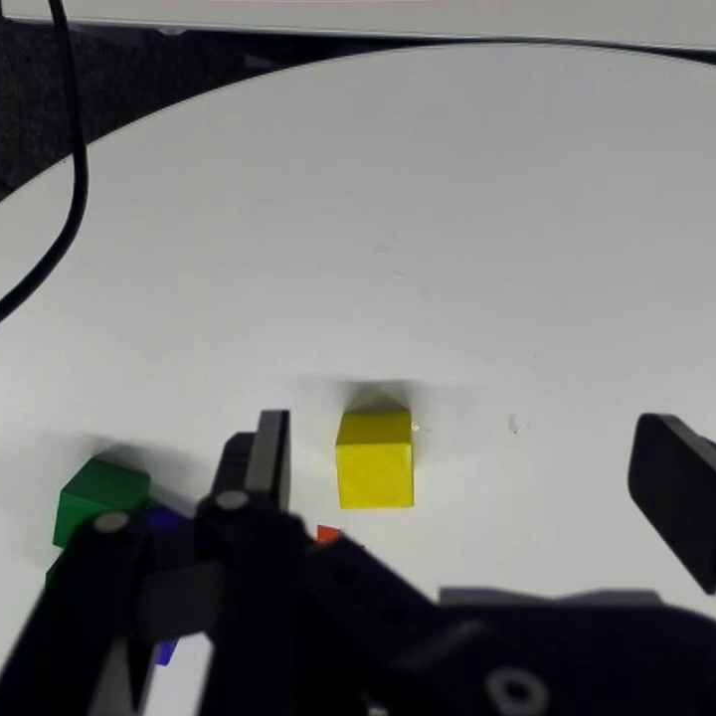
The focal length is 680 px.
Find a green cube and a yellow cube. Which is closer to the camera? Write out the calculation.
Green cube: pixel (104, 488), depth ~ 49.9 cm
Yellow cube: pixel (374, 436), depth ~ 45.2 cm
Depths: 45.2 < 49.9
Answer: yellow cube
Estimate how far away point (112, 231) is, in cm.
46.7
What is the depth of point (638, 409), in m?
0.463
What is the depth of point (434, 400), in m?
0.479
